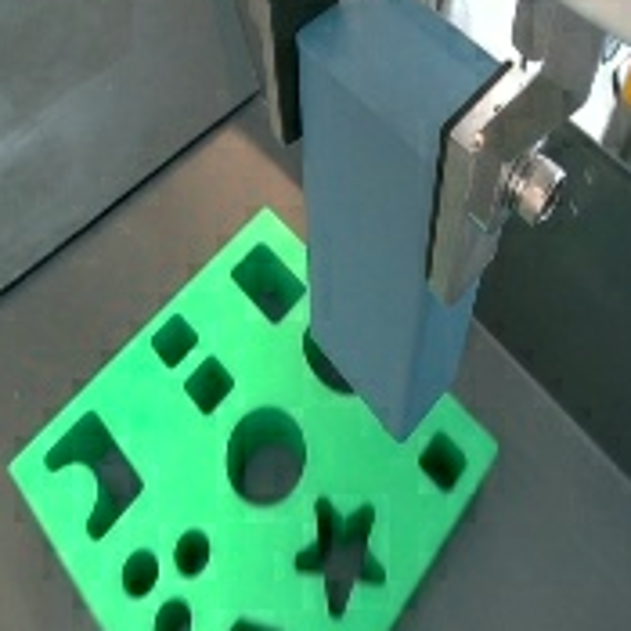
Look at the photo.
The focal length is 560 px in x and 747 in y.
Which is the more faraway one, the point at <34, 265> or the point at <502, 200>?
the point at <34, 265>
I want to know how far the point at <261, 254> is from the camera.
about 45.5 centimetres
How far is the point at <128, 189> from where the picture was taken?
about 52.9 centimetres
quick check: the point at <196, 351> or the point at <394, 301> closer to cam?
the point at <394, 301>
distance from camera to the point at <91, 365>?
about 46.2 centimetres
